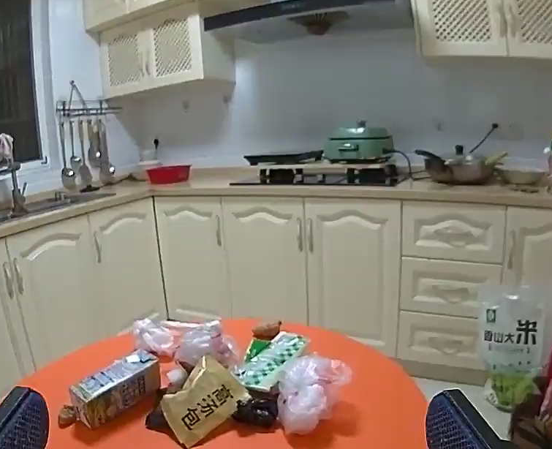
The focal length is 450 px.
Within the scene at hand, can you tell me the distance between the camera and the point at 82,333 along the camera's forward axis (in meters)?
1.75

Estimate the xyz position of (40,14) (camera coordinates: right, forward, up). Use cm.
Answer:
(-128.1, 209.8, 122.5)

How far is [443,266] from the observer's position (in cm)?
162.9

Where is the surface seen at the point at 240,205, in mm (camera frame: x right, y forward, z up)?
(-155, 1962, 85)

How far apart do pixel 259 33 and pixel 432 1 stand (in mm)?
876

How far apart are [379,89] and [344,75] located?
191mm

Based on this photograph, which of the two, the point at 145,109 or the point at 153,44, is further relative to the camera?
the point at 145,109

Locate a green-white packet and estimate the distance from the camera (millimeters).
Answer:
(273, 361), 561 millimeters

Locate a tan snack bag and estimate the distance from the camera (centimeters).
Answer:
(203, 409), 46.6 centimeters

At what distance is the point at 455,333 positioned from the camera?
1.65 m

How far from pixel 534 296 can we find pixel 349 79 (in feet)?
4.39

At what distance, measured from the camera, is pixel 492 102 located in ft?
6.19

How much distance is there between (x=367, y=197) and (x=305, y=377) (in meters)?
1.30

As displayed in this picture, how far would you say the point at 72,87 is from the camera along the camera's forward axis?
2.32m

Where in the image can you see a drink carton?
(115, 390)

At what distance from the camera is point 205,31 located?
218.7 cm

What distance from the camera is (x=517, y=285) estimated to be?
4.931ft

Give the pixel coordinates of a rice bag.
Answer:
[518, 339]

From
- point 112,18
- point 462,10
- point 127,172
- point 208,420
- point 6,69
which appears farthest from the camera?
point 127,172

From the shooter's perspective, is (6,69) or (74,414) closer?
(74,414)

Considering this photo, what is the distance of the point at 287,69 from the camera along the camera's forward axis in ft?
7.53
